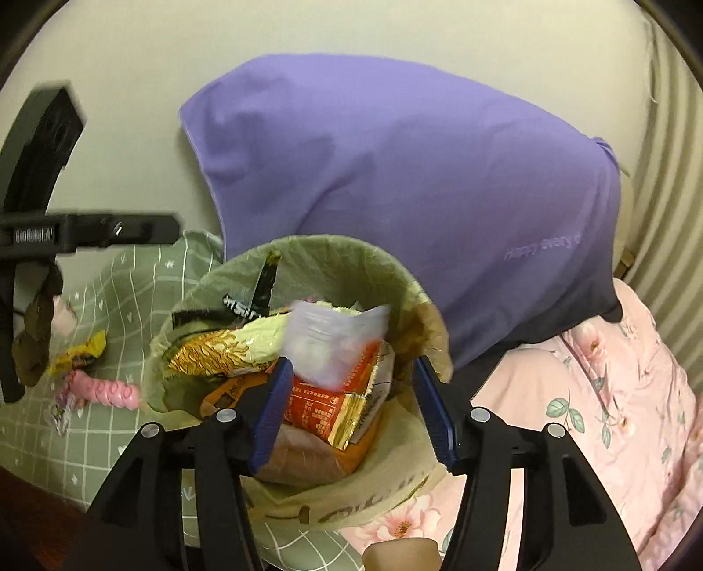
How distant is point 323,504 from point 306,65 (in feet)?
1.29

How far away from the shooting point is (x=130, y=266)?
30.8 cm

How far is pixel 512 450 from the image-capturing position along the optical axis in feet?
0.20

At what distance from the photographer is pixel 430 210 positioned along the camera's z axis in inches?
12.16

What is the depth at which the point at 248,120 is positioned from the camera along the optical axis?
242 mm

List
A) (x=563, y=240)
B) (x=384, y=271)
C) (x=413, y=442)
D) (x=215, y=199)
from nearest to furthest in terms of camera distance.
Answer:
(x=413, y=442), (x=384, y=271), (x=215, y=199), (x=563, y=240)

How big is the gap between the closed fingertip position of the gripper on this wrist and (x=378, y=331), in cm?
3.8

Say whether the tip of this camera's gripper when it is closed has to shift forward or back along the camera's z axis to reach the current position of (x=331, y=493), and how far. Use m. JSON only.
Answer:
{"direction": "back", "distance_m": 0.032}

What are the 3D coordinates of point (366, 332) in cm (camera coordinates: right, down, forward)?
(0.9, 2.2, 16.0)

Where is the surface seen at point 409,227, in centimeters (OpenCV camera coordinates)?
(6.9, -8.1, 31.1)

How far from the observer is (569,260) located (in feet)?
1.47

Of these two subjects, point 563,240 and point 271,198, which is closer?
point 271,198

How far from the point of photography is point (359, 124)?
0.805ft

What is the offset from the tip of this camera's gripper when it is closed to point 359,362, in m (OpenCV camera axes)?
(0.004, 0.001, 0.022)

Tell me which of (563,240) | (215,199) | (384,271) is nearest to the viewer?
(384,271)

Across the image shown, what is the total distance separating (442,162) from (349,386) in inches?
10.81

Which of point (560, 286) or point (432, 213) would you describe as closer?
point (432, 213)

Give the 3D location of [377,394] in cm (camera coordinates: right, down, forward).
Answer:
(1.4, 5.4, 14.1)

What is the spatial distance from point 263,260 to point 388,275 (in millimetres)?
115

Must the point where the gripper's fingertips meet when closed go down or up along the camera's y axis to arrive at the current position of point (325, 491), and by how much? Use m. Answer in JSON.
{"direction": "down", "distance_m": 0.051}

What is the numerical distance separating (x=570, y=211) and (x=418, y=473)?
1.890 feet

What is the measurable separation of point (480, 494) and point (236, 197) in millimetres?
339

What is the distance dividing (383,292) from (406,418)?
0.363 ft

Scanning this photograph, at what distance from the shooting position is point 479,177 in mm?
310

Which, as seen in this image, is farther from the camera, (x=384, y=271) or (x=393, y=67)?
(x=393, y=67)

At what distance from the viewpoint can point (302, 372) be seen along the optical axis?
0.15 m

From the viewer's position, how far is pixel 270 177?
26.8 cm
